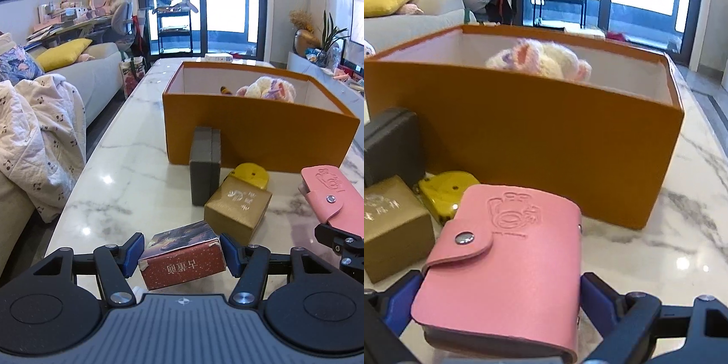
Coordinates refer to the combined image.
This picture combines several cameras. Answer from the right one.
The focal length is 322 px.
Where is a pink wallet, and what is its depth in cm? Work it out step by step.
Position in the image: (504, 259)
Edge pixels: (426, 264), (580, 278)
Size in pixels = sqrt((580 - 426)^2 + (278 - 264)^2) = 155 px
Real size: about 6.5 cm
Distance = focal length * real size / size in pixels = 322 * 6.5 / 155 = 13.5 cm
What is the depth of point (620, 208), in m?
0.258
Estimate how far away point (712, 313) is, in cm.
7.3
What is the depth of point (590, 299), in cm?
11.7
